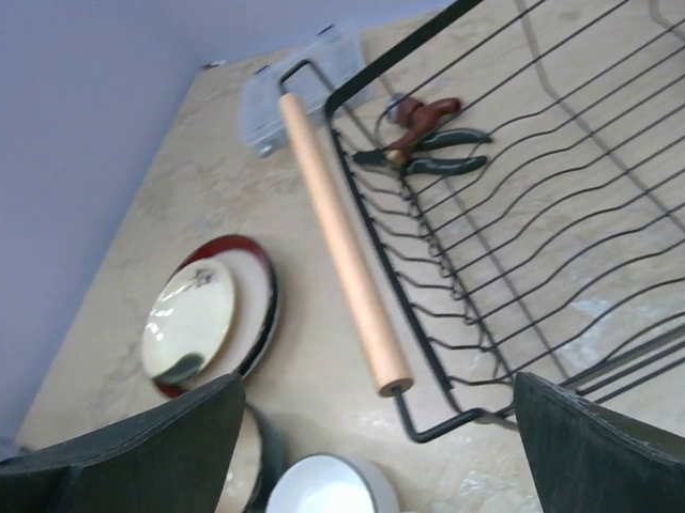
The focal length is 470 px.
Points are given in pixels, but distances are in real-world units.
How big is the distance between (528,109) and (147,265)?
58.6 centimetres

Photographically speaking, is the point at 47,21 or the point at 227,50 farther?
the point at 227,50

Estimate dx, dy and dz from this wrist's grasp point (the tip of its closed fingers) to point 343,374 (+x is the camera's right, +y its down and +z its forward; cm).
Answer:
(-0.9, 7.9, 31.6)

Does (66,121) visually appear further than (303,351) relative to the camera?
Yes

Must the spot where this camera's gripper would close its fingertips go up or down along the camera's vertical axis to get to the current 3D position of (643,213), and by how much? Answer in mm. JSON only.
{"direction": "up", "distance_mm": 74}

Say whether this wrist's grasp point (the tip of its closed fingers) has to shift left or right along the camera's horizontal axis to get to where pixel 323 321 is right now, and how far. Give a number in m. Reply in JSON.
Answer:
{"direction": "left", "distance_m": 0.030}

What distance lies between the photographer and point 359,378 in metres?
0.450

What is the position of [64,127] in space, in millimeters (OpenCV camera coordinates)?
(-442, -206, 780)

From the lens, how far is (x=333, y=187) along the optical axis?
0.965ft

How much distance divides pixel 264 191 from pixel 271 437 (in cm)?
35.3

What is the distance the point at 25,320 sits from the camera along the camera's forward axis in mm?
747

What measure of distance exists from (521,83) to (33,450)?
2.651ft

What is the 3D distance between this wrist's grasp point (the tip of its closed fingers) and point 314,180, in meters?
0.178

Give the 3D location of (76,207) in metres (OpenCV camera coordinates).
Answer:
(-0.435, -0.080, 0.799)

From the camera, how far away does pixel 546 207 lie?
1.315 feet

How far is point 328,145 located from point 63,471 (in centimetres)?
59.0

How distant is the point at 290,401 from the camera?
482 millimetres

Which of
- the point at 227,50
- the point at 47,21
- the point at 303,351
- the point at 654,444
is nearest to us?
the point at 654,444

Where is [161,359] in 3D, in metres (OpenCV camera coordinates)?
(-0.212, 0.122, 0.564)

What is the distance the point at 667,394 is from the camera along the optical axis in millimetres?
307

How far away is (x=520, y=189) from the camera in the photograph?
0.439m

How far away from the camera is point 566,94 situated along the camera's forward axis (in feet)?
1.470

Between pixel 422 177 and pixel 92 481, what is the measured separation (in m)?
0.476

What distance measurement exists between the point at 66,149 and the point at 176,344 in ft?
1.409

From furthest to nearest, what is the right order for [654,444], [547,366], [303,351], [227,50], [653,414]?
[227,50] > [303,351] > [547,366] > [653,414] > [654,444]

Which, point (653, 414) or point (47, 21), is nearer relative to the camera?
point (653, 414)

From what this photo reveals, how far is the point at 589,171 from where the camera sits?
1.332 feet
